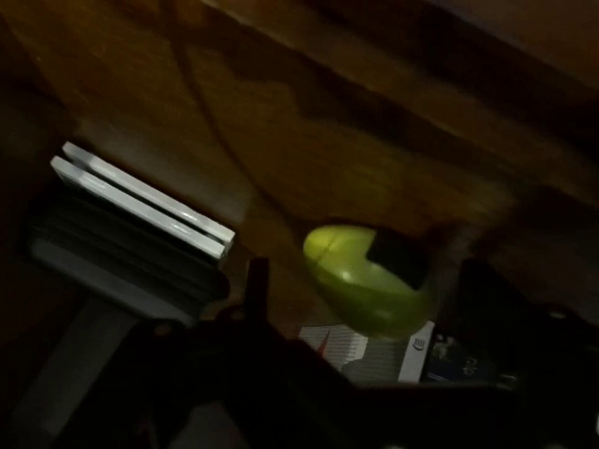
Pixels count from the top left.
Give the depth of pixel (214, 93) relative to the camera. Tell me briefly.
Pixel (214, 93) has a depth from the camera of 5.9 inches.
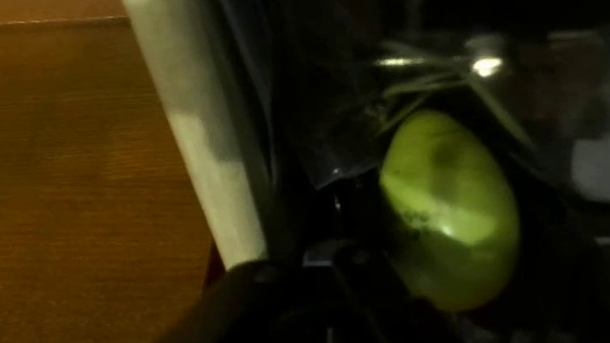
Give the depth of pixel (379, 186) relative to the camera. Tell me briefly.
Pixel (379, 186) has a depth from the camera of 6.6 inches.
